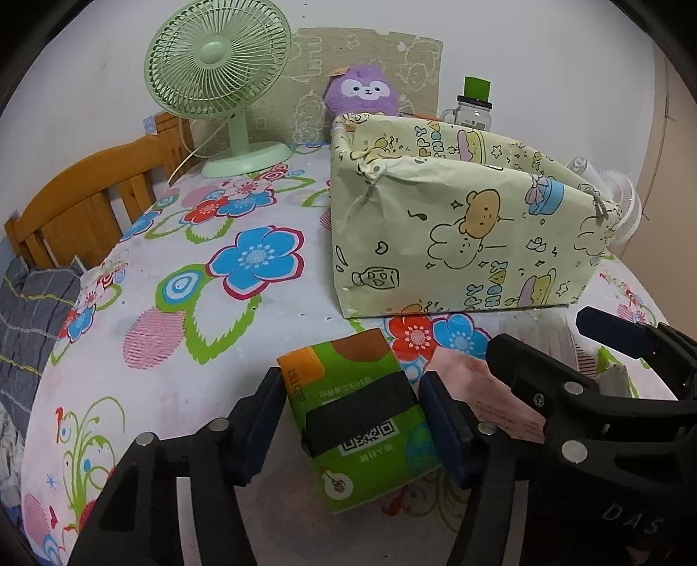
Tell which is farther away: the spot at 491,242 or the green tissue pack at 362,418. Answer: the spot at 491,242
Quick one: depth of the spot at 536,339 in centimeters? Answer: 15.1 centimeters
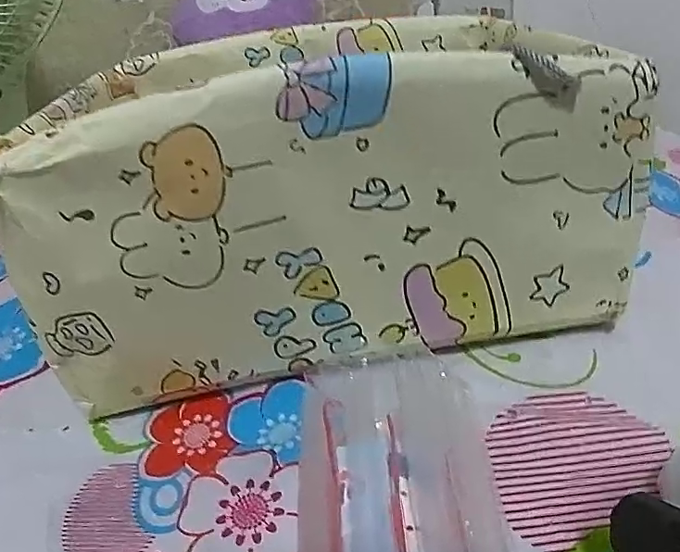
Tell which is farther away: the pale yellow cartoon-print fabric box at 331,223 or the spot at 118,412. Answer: the spot at 118,412
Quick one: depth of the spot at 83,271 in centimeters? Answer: 14.3 centimeters
